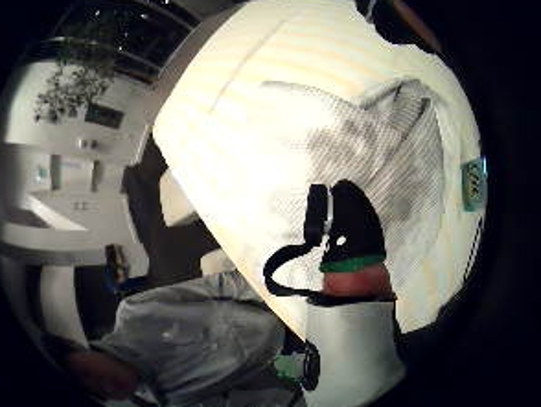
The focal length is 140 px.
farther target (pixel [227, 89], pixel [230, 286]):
Pixel [230, 286].
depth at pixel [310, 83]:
213 millimetres.
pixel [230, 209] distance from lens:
282 millimetres.
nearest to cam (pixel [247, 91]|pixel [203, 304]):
Pixel [247, 91].
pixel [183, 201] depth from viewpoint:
862 millimetres.
